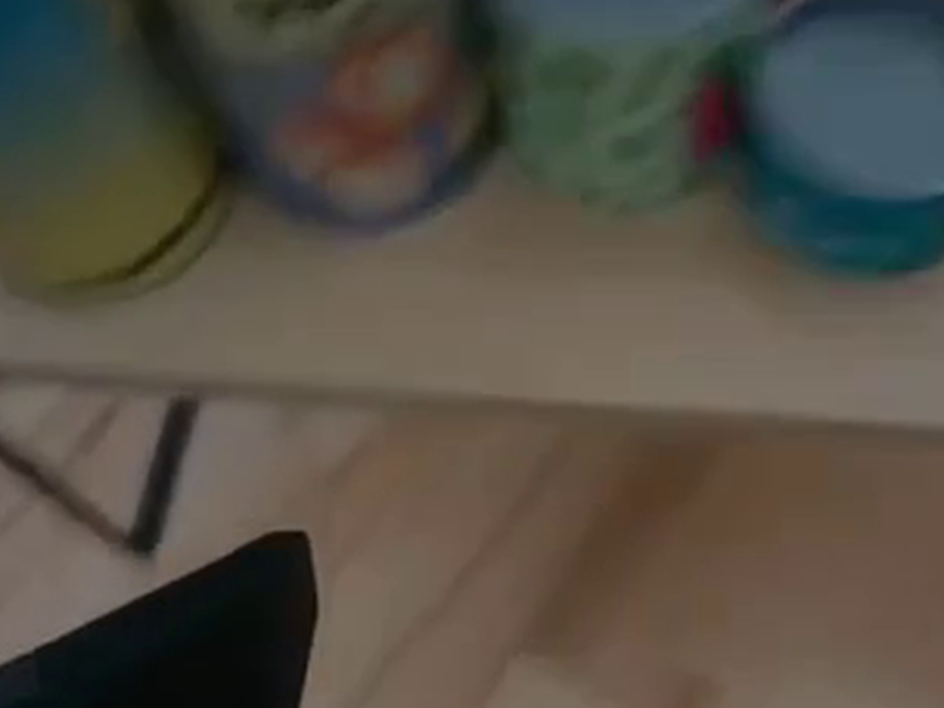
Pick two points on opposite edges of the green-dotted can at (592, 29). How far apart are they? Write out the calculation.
Physical span ~ 5.3 cm
Edges: (498, 29), (749, 29)
Apparent span = 749 - 498 = 251 px
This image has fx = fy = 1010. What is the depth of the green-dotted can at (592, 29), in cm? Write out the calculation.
Distance from the camera = focal length * physical span / apparent span = 1010 * 5.3 / 251 = 21.3 cm
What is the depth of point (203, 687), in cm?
8.0
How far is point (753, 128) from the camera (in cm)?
22.8
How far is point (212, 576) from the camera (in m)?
0.09
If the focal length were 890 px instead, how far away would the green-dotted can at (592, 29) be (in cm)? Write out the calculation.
Distance from the camera = focal length * physical span / apparent span = 890 * 5.3 / 251 = 18.8 cm
